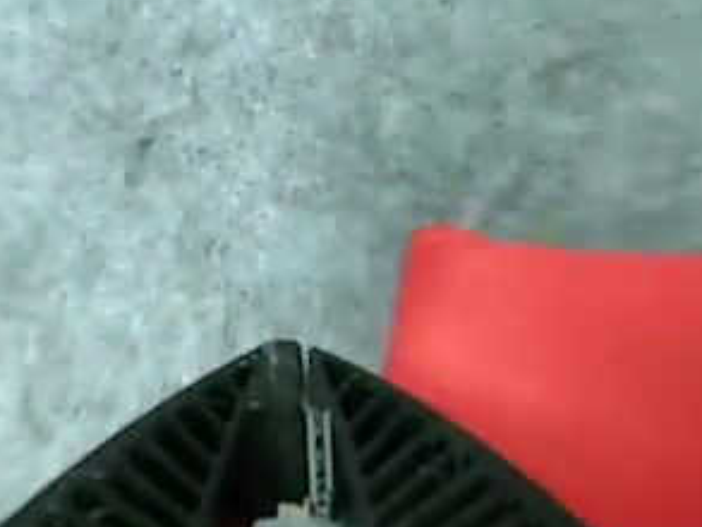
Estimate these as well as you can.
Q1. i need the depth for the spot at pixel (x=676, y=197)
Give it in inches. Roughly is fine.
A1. Close to 6 in.

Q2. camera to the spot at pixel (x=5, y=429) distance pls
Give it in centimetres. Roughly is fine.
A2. The depth is 16 cm.

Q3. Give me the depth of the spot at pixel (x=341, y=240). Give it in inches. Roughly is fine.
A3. About 6 in from the camera.

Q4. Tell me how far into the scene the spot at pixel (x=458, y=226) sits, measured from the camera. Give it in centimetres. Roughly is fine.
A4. The depth is 16 cm.

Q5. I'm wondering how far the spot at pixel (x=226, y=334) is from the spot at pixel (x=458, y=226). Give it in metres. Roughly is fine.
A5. About 0.04 m apart.

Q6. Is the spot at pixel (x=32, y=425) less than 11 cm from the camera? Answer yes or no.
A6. no

